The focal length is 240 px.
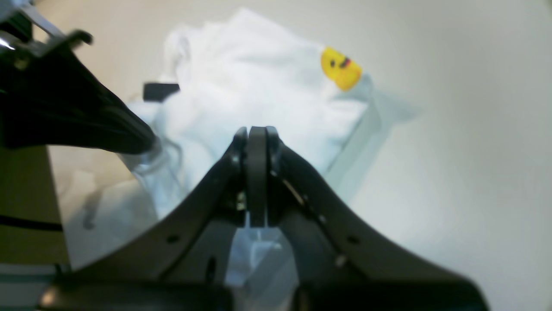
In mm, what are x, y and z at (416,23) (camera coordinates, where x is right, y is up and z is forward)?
(128, 121, 214)

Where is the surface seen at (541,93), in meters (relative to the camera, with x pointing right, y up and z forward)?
(0.193, 0.045, 0.168)

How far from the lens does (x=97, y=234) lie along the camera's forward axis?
9.05 inches

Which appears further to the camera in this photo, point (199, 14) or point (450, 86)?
point (199, 14)

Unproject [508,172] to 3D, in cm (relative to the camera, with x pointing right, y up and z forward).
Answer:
(15.8, -1.1, 15.9)

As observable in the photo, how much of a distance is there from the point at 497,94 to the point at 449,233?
11.2 cm

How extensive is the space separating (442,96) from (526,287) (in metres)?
0.136

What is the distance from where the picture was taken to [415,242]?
0.161m

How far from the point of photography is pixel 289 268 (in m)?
0.175

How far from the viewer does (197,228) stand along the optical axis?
0.202ft

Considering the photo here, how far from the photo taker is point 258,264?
0.597 feet

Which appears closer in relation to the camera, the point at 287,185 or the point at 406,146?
the point at 287,185

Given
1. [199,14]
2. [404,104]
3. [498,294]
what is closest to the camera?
[498,294]

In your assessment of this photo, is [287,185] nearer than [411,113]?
Yes

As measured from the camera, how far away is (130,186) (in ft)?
0.786

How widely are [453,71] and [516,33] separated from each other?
2.31 inches

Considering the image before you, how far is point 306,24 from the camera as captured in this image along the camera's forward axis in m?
0.249

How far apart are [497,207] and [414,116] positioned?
0.082 meters

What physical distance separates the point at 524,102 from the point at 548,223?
0.085 m

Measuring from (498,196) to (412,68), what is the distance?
11.6 centimetres

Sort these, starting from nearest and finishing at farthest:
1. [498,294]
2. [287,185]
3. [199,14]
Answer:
[287,185] → [498,294] → [199,14]

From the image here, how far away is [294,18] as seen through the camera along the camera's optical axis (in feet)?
0.840

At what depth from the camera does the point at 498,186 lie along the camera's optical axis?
0.158 m
